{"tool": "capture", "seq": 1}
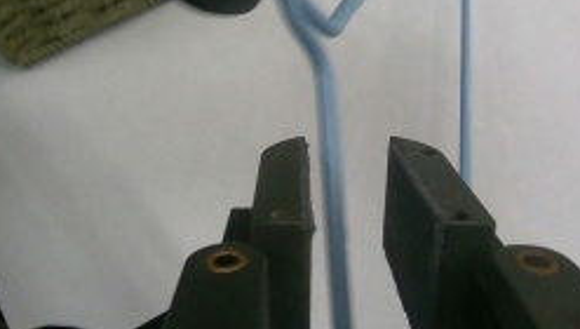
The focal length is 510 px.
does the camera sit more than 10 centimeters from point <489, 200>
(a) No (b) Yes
(b)
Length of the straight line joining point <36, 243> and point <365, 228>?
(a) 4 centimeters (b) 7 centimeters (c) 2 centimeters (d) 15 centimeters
(d)
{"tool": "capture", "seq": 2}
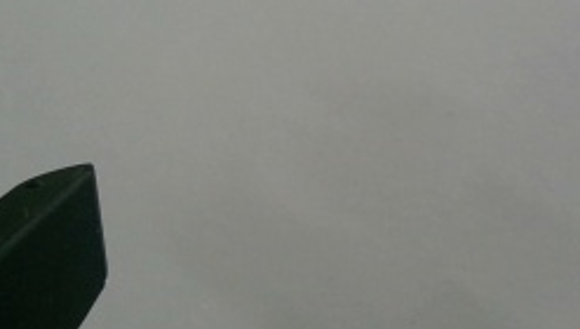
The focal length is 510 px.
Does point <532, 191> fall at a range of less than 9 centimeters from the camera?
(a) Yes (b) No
(b)
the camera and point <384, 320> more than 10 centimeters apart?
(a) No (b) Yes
(b)
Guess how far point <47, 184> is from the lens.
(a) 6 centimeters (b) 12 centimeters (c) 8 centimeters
(c)
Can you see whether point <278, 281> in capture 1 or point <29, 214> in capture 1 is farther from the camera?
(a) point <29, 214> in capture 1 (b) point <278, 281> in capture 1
(a)
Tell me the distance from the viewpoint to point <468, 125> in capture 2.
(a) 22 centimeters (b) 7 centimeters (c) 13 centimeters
(a)
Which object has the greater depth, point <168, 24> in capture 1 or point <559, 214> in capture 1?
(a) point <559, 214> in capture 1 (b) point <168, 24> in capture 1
(b)
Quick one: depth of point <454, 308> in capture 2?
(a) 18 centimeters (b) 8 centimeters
(a)
